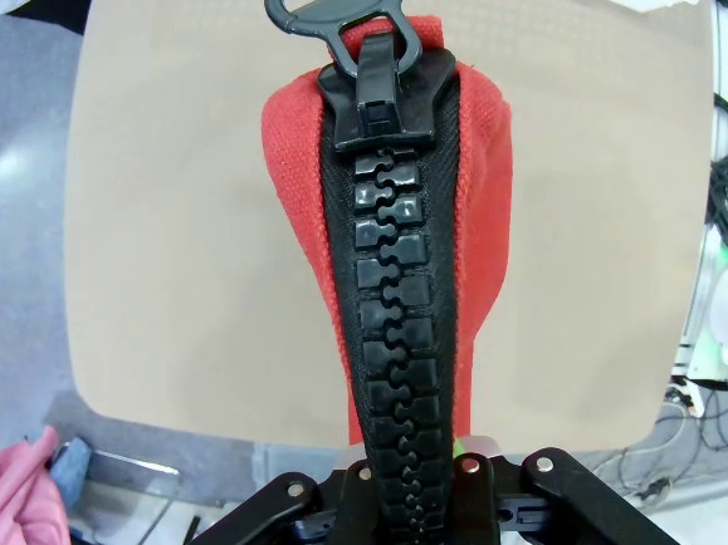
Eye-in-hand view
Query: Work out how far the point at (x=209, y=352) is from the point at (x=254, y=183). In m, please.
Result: 0.146 m
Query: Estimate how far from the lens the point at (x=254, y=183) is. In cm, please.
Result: 34.4 cm
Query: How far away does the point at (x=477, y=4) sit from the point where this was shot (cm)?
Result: 32.1 cm
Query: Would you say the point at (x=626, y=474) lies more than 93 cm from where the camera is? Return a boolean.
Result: true
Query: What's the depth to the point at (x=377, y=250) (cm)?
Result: 8.0 cm
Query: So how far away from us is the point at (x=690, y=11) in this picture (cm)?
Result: 32.2 cm
